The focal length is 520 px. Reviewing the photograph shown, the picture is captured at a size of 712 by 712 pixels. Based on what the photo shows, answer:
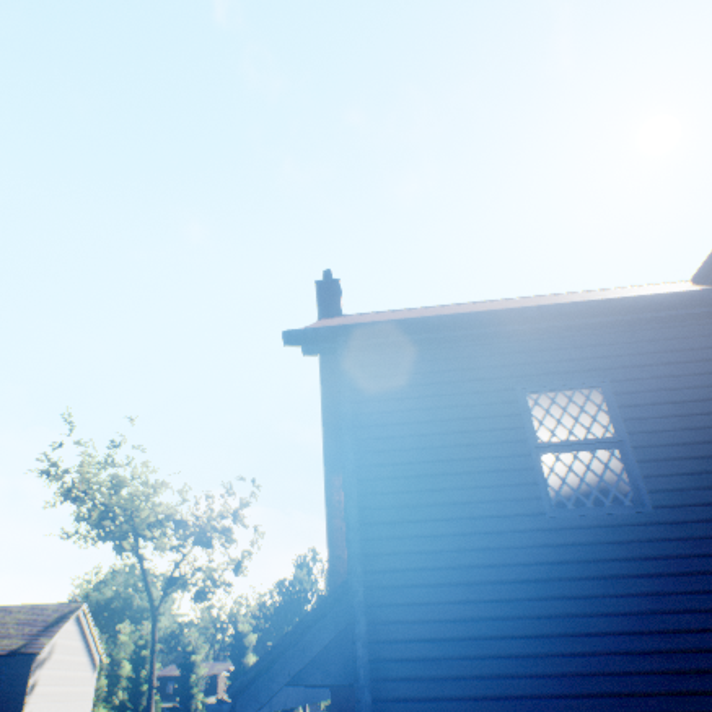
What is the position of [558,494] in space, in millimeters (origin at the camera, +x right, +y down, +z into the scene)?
(4498, 3189, 11932)

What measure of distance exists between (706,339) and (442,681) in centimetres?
495

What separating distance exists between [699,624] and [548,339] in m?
3.32

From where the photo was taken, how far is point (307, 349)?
6.60 m

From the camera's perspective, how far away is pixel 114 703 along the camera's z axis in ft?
213

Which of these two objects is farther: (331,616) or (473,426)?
(473,426)

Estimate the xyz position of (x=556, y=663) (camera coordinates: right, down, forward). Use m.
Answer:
(1.83, 2.85, 4.69)

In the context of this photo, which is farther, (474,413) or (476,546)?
(474,413)

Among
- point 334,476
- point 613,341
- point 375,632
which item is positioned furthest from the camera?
point 334,476

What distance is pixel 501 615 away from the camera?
4937 mm

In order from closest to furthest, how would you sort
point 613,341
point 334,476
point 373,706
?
point 373,706
point 613,341
point 334,476

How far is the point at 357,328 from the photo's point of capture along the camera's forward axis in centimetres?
640

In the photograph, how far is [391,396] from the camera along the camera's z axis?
6.35 metres

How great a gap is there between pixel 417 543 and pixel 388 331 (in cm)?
249

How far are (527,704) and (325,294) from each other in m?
10.2

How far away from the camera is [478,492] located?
5.63 m

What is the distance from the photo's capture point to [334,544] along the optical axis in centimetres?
979

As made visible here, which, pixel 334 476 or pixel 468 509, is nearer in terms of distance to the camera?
pixel 468 509

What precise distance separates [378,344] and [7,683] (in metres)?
45.1

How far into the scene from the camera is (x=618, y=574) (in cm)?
513

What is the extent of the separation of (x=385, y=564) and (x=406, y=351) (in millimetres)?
2661

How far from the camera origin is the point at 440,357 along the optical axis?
6.62 m

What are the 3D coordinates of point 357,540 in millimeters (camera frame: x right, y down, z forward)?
(11, 1935, 5257)
